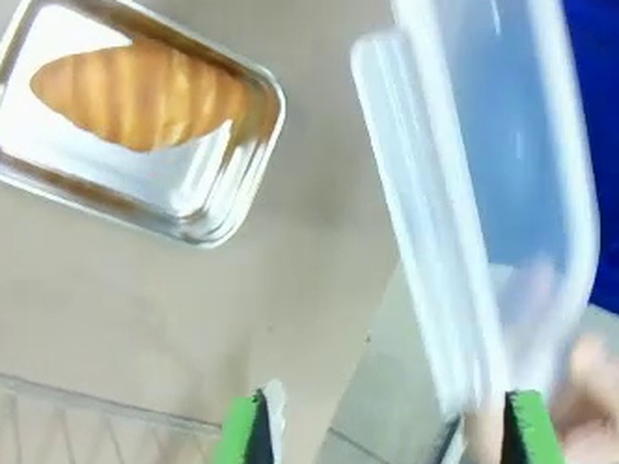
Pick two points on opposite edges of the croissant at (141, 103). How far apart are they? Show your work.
Physical size ~ 6.9 cm
Opposite edges: (129, 46), (151, 150)
Size in the image = sqrt((151 - 129)**2 + (150 - 46)**2) = 106 px
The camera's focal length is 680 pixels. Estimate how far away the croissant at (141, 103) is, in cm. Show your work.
Depth = focal length * physical size / size in the image = 680 * 6.9 / 106 = 44.3 cm
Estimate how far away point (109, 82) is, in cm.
39.7
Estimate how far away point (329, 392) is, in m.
0.588
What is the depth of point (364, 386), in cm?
173.9
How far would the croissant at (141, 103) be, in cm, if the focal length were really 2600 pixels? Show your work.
Depth = focal length * physical size / size in the image = 2600 * 6.9 / 106 = 169.2 cm
